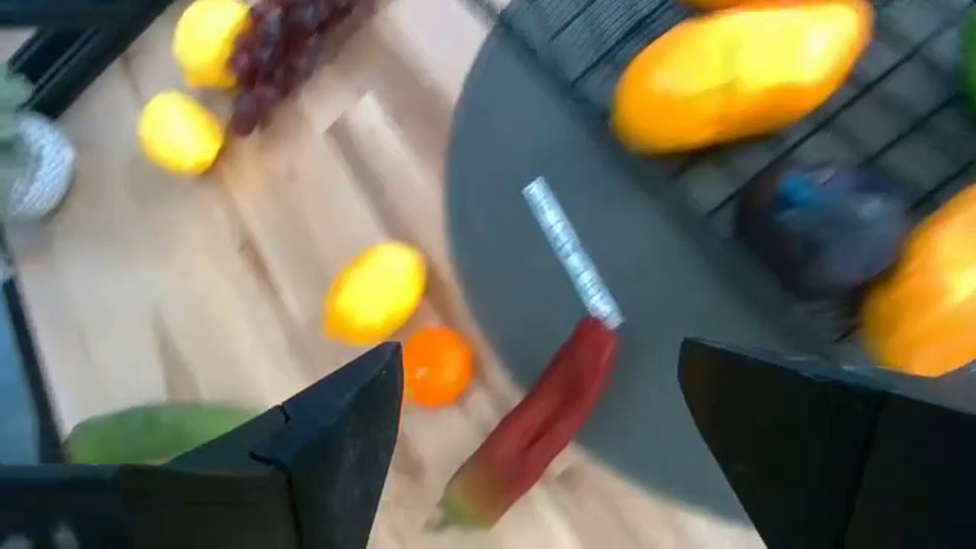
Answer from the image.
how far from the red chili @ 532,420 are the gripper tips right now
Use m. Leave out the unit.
0.148

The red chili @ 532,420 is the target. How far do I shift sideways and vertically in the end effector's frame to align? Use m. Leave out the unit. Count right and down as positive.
0.007, 0.099

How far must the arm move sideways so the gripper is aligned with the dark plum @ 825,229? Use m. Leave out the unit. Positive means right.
0.120

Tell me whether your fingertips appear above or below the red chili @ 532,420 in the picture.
above

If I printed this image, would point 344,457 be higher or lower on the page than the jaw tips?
lower

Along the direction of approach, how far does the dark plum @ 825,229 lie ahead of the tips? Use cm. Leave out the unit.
9.4

